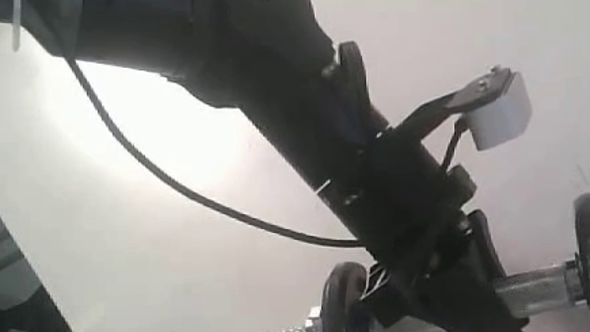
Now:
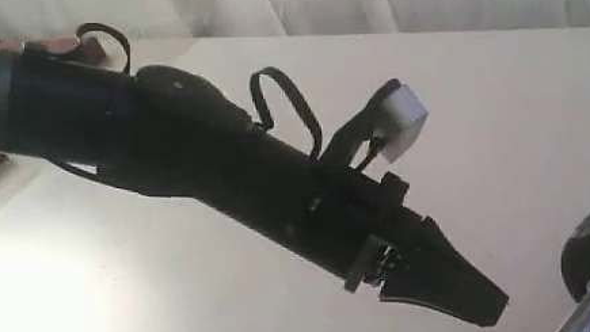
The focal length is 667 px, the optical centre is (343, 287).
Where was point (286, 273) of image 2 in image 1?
hidden
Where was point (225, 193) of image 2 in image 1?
moved
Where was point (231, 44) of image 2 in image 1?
out of view
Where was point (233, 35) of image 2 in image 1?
out of view
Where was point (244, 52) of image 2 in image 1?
out of view
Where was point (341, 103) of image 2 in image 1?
out of view
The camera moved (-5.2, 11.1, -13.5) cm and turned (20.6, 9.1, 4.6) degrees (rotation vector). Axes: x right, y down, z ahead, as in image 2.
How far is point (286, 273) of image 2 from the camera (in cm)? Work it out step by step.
Match in image 1: hidden, so can't triangulate
Depth by eye ≈ 72.5 cm
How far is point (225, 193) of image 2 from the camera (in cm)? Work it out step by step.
Match in image 1: it moved, so can't triangulate
Depth by eye ≈ 41.3 cm
